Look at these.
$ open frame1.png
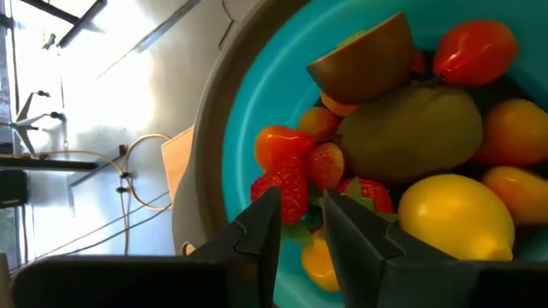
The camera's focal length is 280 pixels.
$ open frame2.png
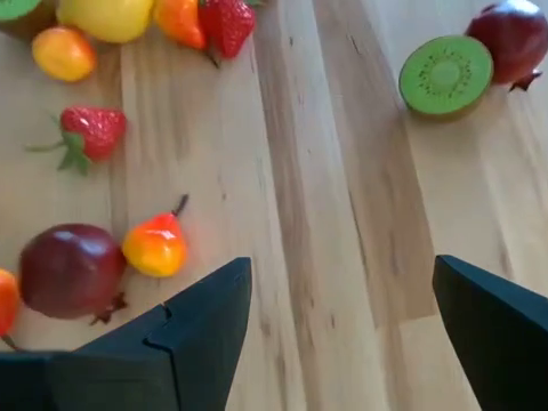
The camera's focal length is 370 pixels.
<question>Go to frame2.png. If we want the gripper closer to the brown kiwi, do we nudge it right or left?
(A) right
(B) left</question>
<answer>B</answer>
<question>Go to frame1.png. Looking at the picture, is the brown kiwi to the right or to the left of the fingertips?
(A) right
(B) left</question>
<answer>A</answer>
